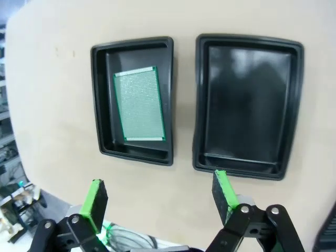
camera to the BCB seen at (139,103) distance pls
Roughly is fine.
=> ~0.31 meters
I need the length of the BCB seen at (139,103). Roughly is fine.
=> ~0.12 meters
